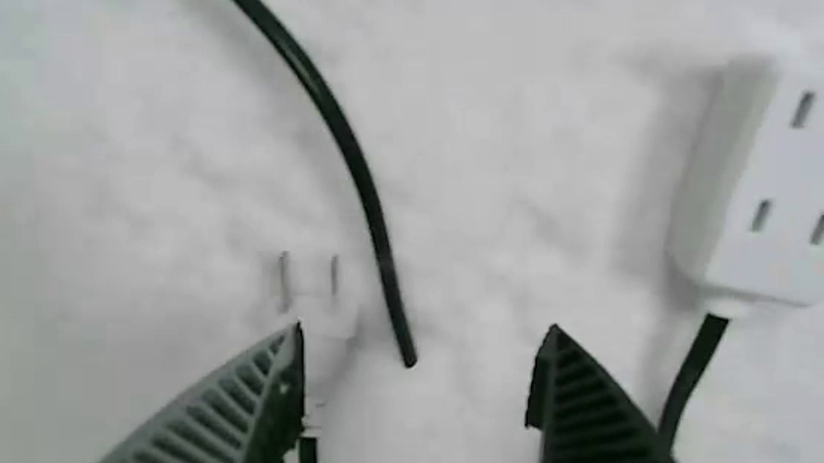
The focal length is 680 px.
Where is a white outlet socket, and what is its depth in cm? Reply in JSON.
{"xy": [764, 197], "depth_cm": 15.0}
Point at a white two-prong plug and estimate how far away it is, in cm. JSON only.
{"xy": [310, 290], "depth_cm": 17.3}
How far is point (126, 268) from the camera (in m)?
0.174
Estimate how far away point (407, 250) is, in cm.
16.7
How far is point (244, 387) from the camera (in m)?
0.110
